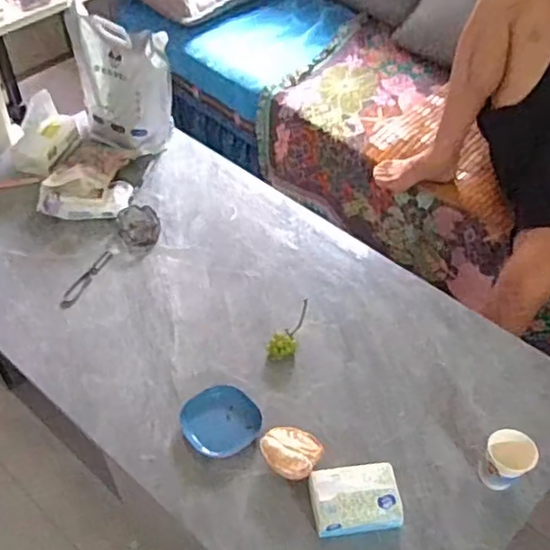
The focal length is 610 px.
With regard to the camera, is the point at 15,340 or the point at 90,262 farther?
the point at 90,262

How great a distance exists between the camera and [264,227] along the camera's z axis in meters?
1.36

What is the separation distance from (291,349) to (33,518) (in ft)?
2.65

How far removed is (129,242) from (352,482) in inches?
27.70

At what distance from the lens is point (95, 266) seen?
4.126 feet

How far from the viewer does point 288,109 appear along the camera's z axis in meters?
1.83

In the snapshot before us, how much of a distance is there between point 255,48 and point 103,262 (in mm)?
1020

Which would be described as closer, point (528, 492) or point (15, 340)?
point (528, 492)

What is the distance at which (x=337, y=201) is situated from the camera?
1.84 metres

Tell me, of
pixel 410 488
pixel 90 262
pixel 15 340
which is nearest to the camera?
pixel 410 488

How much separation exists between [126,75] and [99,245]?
396 mm

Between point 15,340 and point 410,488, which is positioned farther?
point 15,340

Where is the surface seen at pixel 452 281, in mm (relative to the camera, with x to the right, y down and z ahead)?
(471, 32, 1659)

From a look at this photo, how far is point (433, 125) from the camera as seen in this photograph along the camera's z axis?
5.743 ft

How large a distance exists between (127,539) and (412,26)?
1.74m

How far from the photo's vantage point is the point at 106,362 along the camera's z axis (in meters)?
1.10

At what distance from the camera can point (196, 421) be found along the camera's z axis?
3.248ft

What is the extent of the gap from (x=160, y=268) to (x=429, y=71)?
1103mm

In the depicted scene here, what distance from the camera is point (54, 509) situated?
53.39 inches

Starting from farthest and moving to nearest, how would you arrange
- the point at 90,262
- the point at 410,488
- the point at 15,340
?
the point at 90,262 > the point at 15,340 > the point at 410,488

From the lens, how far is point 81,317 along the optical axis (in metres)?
1.18

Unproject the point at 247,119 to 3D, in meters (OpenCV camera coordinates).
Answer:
(-0.086, -0.440, 1.945)

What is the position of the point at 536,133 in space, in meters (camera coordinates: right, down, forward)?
(0.577, -0.295, 1.448)
